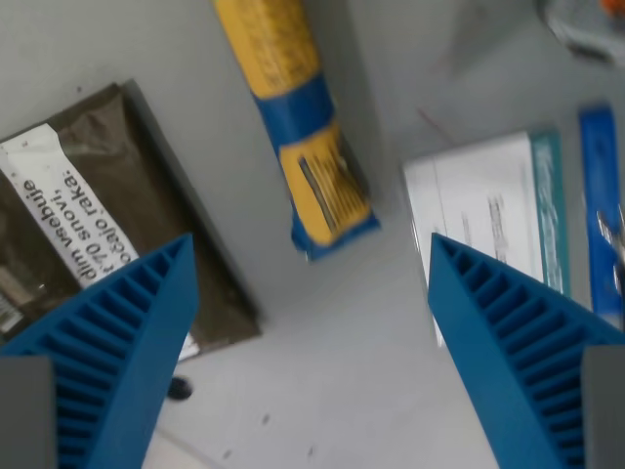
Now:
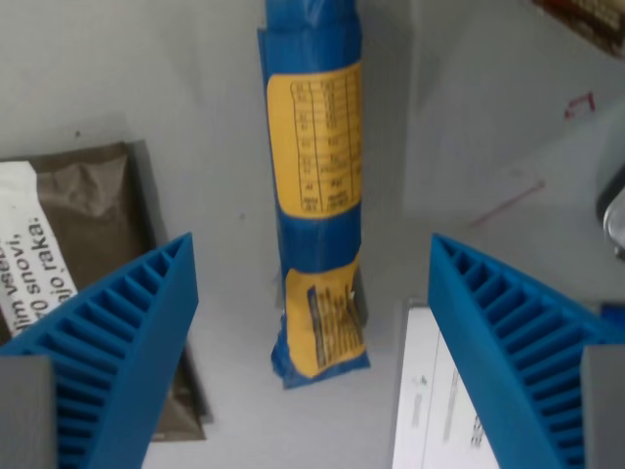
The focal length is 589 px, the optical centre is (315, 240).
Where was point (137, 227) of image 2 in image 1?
[148, 155]
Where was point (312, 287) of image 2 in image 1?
[301, 157]
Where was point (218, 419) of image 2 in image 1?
[268, 313]
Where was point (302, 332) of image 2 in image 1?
[307, 203]
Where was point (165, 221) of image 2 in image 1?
[171, 145]
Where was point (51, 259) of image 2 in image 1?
[90, 204]
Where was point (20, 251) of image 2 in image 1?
[64, 204]
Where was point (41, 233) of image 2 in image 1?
[75, 183]
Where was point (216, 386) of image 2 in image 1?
[259, 285]
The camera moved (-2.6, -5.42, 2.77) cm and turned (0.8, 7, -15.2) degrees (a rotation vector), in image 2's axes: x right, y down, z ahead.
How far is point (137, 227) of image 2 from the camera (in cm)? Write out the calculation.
Match in image 1: (148, 155)
Lens distortion: small
Without the rotation = (148, 155) rotated by (-0.8, -7, 15.2) degrees = (97, 108)
Disparity in y = 108 - 227 = -119 px
Pixels from centre = 108 - 240 = -132 px
Depth = (focal length · move down - pixels from centre · move ahead) / disparity = (589 · (-5.42) - (-132) · 2.77) / (-119) = (-3192.38 - (-365.64)) / (-119) = -2826.74 / (-119) = 23.8 cm
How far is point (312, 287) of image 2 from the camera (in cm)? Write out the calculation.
Match in image 1: (301, 157)
Lens distortion: small
Without the rotation = (301, 157) rotated by (-0.8, -7, 15.2) degrees = (251, 154)
Disparity in y = 154 - 287 = -133 px
Pixels from centre = 154 - 240 = -86 px
Depth = (focal length · move down - pixels from centre · move ahead) / disparity = (589 · (-5.42) - (-86) · 2.77) / (-133) = (-3192.38 - (-238.22)) / (-133) = -2954.16 / (-133) = 22.2 cm
